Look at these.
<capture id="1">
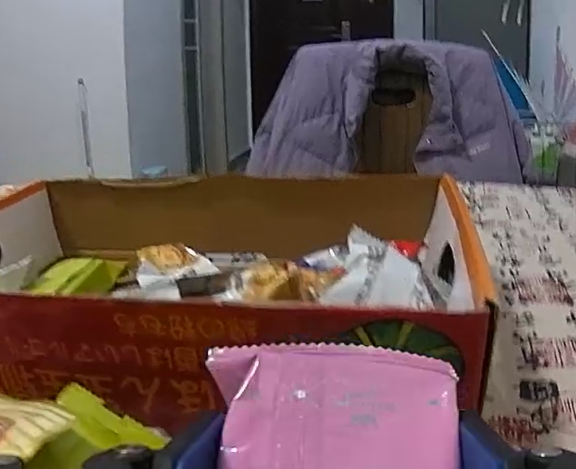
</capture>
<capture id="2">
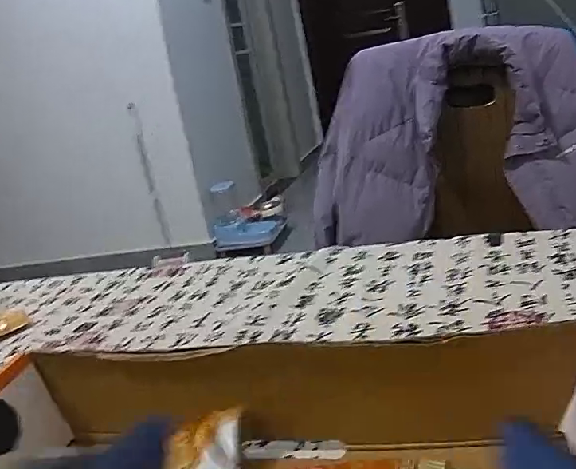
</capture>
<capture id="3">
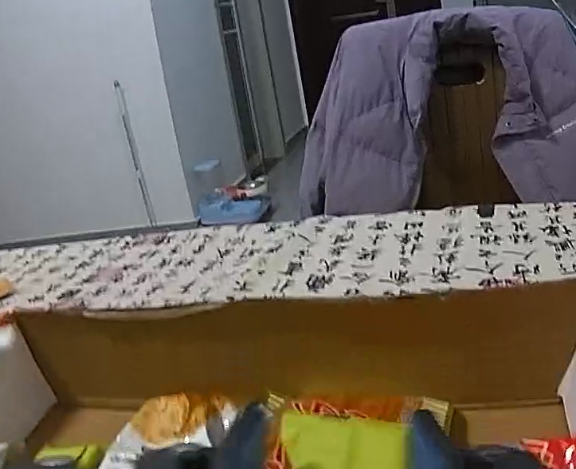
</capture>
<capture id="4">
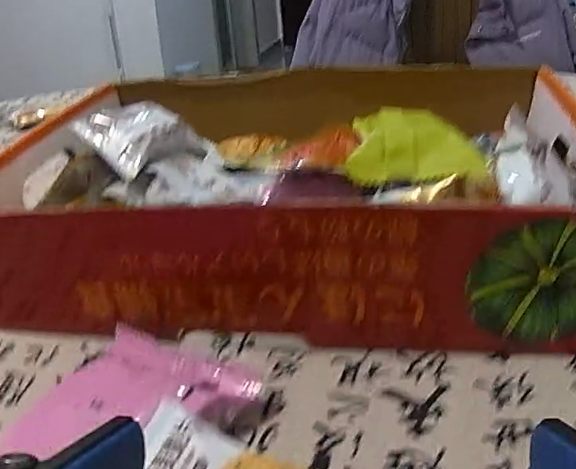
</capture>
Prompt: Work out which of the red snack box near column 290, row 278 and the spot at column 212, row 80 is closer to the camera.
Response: That would be the red snack box near column 290, row 278.

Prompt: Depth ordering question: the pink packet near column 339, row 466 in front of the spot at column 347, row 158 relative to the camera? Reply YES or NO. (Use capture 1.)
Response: YES

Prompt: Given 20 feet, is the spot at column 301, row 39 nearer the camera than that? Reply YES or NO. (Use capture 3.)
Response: YES

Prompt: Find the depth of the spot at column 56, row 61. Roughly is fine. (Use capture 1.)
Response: It's about 9 feet away.

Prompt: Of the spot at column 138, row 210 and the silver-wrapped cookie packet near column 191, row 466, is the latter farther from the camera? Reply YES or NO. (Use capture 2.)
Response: NO

